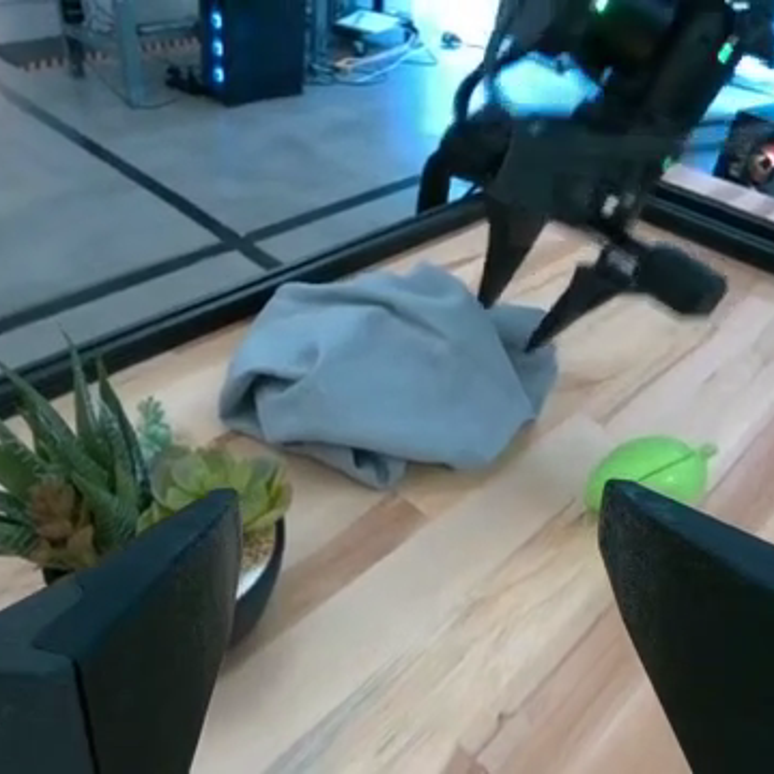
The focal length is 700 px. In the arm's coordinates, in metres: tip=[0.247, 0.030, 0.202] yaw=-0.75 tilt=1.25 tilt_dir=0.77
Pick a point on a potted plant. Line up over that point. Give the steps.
Potted plant: pixel (84, 484)
Where the gripper would land: below the image
Error right in the image ≈ -0.097 m
Error up in the image ≈ 0.110 m
Image right, in the arm's axes = (cos(yaw), sin(yaw)) = (cos(-0.75), sin(-0.75)) = (0.732, -0.682)
Image up, in the arm's axes = (-sin(yaw), cos(yaw)) = (0.682, 0.732)
Move = error right × image right + error up × image up = -0.097 × (0.732, -0.682) + 0.110 × (0.682, 0.732) = (0.004, 0.147) m
New position = tip + move = (0.247, 0.030) + (0.004, 0.147) = (0.251, 0.177) m
Distance to move = √(0.004² + 0.147²) = 0.147 m
Lined up before moving (within 0.02 m)? 0.147 ≥ 0.02, so no
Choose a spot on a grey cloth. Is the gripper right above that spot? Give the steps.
Grey cloth: pixel (385, 377)
Where the gripper would land: below the image
Error right in the image ≈ 0.030 m
Error up in the image ≈ 0.252 m
Image right, in the arm's axes = (cos(yaw), sin(yaw)) = (cos(-0.75), sin(-0.75)) = (0.732, -0.682)
Image up, in the arm's axes = (-sin(yaw), cos(yaw)) = (0.682, 0.732)
Move = error right × image right + error up × image up = 0.030 × (0.732, -0.682) + 0.252 × (0.682, 0.732) = (0.194, 0.164) m
New position = tip + move = (0.247, 0.030) + (0.194, 0.164) = (0.441, 0.194) m
Distance to move = √(0.194² + 0.164²) = 0.254 m
Lined up (within 0.02 m)? 0.254 ≥ 0.02, so no
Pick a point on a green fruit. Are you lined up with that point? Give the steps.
Green fruit: pixel (654, 461)
Where the gripper would land: below the image
Error right in the image ≈ 0.181 m
Error up in the image ≈ 0.205 m
Image right, in the arm's axes = (cos(yaw), sin(yaw)) = (cos(-0.75), sin(-0.75)) = (0.732, -0.682)
Image up, in the arm's axes = (-sin(yaw), cos(yaw)) = (0.682, 0.732)
Move = error right × image right + error up × image up = 0.181 × (0.732, -0.682) + 0.205 × (0.682, 0.732) = (0.272, 0.027) m
New position = tip + move = (0.247, 0.030) + (0.272, 0.027) = (0.519, 0.057) m
Distance to move = √(0.272² + 0.027²) = 0.273 m
Lined up (within 0.02 m)? 0.273 ≥ 0.02, so no
